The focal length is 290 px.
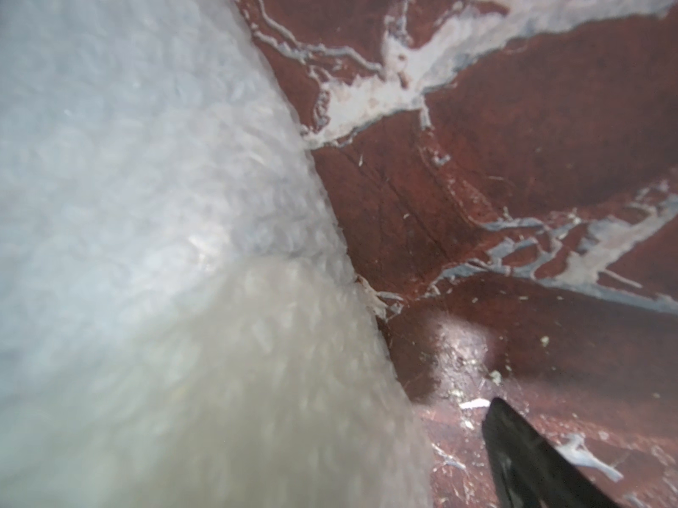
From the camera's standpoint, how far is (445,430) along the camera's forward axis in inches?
4.60

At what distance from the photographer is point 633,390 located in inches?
3.41

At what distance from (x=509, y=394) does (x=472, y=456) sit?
3.4cm

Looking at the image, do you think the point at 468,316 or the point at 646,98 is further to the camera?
the point at 468,316

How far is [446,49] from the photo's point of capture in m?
0.08

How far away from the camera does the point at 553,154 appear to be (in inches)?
2.99

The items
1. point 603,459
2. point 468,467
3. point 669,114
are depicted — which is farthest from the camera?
point 468,467

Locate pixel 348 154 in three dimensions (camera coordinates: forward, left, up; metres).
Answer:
(0.097, -0.003, 0.032)

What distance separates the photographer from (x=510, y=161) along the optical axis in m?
0.08

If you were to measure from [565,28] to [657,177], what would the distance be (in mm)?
44

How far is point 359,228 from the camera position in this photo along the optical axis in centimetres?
10.4

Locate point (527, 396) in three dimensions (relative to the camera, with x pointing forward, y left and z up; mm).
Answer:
(100, -69, -49)

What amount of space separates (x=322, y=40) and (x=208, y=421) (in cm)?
10.3

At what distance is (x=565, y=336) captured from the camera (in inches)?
3.51

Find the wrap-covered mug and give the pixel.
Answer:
(136, 221)

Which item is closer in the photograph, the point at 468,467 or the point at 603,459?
the point at 603,459

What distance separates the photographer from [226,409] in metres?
0.07
